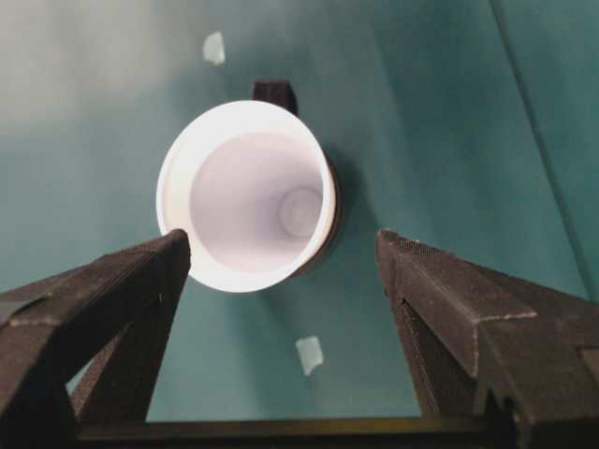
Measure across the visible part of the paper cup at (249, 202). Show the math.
Real size ≈ 7.9 cm
Endpoints: (200, 115), (291, 276)
Apparent size = √((291 - 200)² + (276 - 115)²) = 185 px
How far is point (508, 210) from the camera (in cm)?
32.5
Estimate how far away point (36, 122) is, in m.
0.361
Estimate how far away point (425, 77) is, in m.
0.334
